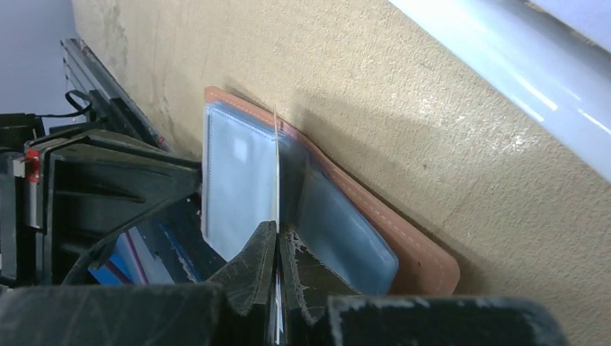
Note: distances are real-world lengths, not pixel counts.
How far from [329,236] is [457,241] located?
2.18 inches

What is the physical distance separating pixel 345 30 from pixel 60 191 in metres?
0.19

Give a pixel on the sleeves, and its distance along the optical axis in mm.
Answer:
(238,177), 196 mm

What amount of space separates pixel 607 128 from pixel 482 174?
60 mm

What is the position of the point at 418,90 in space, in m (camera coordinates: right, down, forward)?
(0.035, -0.026, 0.123)

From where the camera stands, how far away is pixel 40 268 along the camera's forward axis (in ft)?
0.76

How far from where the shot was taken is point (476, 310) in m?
0.03

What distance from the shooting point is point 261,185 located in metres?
0.18

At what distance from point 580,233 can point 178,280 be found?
12.66 inches

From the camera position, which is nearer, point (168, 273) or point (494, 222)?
point (494, 222)

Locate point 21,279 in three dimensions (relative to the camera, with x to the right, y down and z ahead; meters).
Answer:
(-0.172, 0.064, 0.226)

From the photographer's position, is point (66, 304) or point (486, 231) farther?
point (486, 231)

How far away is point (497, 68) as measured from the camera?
6.2cm

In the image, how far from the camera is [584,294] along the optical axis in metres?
0.10

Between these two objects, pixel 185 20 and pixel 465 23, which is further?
pixel 185 20

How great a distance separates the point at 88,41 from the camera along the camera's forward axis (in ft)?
1.57

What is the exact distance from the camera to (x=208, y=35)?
0.22m

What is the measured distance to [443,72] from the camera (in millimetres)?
115

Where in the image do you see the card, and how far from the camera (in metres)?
(277,168), 0.173 metres
